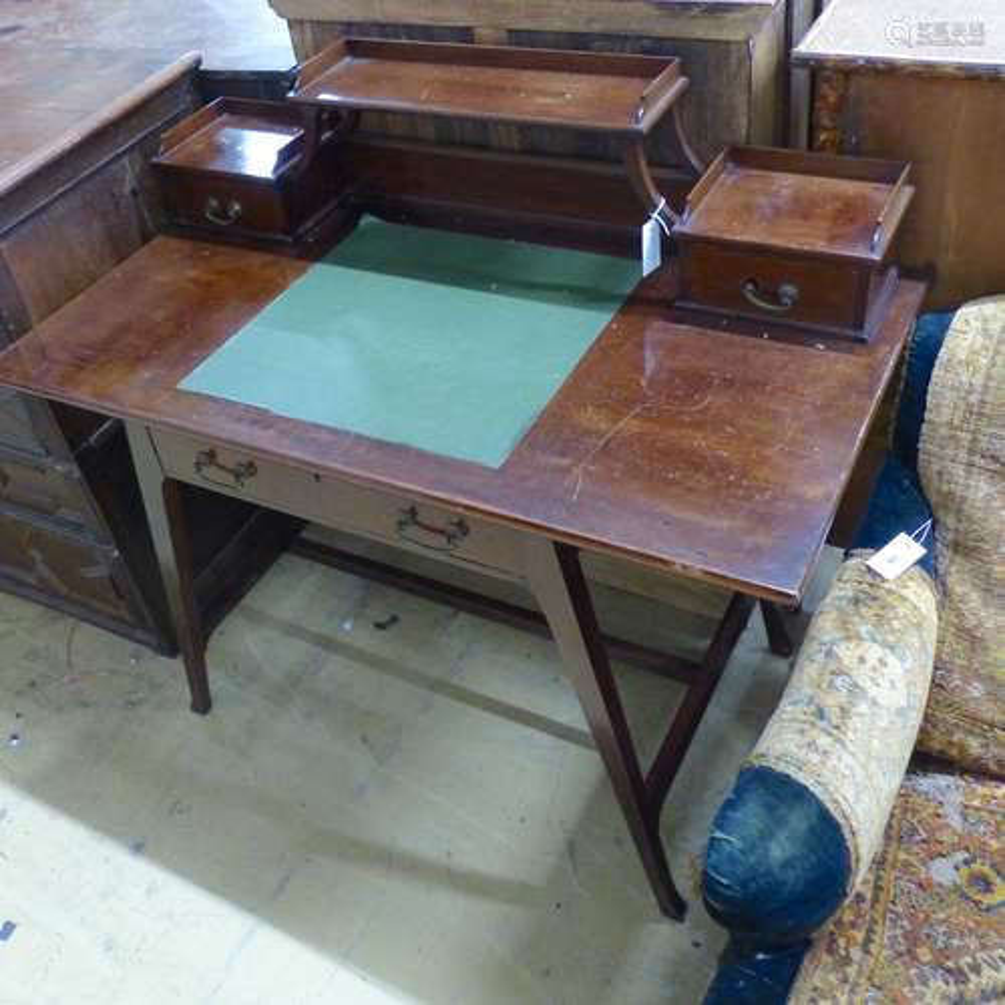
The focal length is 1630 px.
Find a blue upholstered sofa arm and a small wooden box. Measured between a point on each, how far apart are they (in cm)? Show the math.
Blue upholstered sofa arm: pixel (829, 742), depth: about 178.3 cm
Small wooden box: pixel (792, 240), depth: about 192.1 cm
Offset across the image: about 57.1 cm
Depth offset = 192.1 - 178.3 = 13.8 cm
Distance = sqrt(offset across the image^2 + depth offset^2) = sqrt(57.1^2 + 13.8^2) = 58.7 cm
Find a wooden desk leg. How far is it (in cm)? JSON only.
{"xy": [599, 702], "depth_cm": 204.5}
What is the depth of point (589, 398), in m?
1.929
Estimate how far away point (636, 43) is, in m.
2.074
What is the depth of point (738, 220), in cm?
197.0
